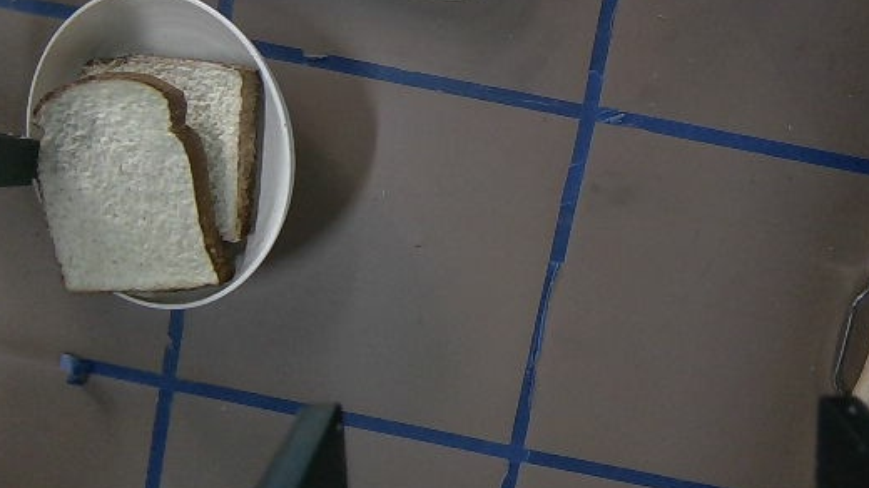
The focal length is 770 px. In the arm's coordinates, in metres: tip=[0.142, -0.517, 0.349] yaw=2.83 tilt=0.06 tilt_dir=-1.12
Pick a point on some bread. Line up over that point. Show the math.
Bread: at (122, 162)
Spot straight below the gripper: (559, 197)
Offset right in the picture ≈ -0.266 m
Offset up in the picture ≈ 0.032 m
Picture right, in the arm's axes = (cos(yaw), sin(yaw)) = (cos(2.83), sin(2.83)) = (-0.952, 0.307)
Picture up, in the arm's axes = (-sin(yaw), cos(yaw)) = (-0.307, -0.952)
Move = offset right × picture right + offset up × picture up = -0.266 × (-0.952, 0.307) + 0.032 × (-0.307, -0.952) = (0.243, -0.112) m
Goal = tip + move = (0.142, -0.517) + (0.243, -0.112) = (0.385, -0.629) m
Length of the move = √(0.243² + (-0.112)²) = 0.268 m
Already lined up (within 0.02 m)? 0.268 ≥ 0.02, so no
